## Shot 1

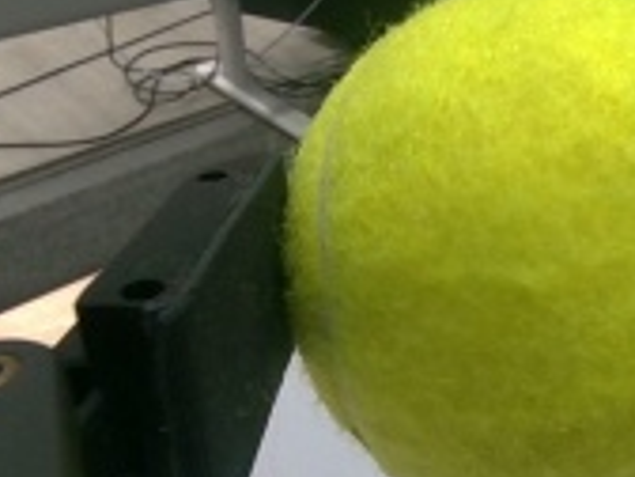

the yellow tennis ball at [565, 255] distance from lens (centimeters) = 7.4
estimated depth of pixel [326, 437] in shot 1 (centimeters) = 36.6
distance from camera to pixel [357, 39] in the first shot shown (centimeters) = 203.5
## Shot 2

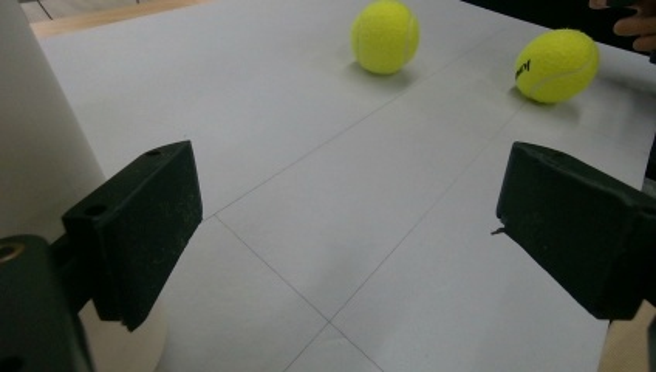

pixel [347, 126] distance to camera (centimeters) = 26.4
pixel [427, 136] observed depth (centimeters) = 26.8
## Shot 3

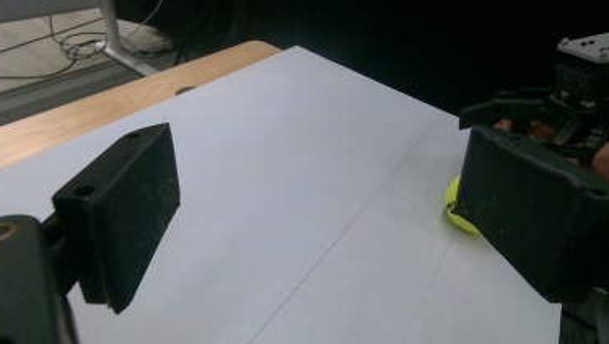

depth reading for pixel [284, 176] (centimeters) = 39.7
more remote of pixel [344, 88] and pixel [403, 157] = pixel [344, 88]
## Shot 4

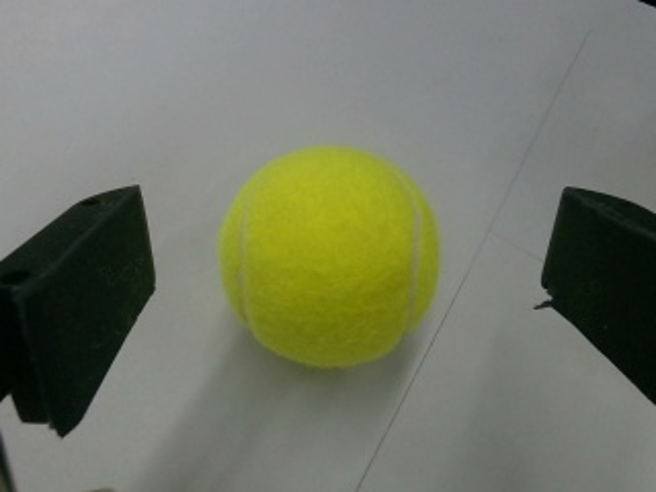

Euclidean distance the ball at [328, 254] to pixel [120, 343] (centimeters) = 4.8
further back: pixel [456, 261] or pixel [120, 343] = pixel [456, 261]
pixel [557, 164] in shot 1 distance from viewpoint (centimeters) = 7.5
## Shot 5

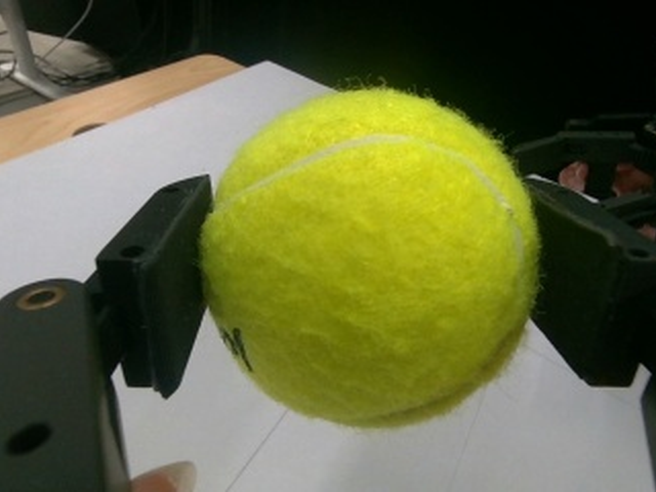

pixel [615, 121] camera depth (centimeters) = 31.5
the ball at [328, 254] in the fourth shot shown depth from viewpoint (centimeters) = 10.5
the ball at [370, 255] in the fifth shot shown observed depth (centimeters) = 6.3
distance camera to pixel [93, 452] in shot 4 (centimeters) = 12.6
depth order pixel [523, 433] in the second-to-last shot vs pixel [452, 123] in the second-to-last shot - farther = pixel [452, 123] in the second-to-last shot
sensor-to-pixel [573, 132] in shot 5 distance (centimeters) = 31.8
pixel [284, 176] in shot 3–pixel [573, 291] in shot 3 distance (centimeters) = 33.3
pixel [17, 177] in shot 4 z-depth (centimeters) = 17.0
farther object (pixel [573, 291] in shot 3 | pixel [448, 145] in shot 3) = pixel [448, 145] in shot 3
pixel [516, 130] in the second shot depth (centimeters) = 29.3
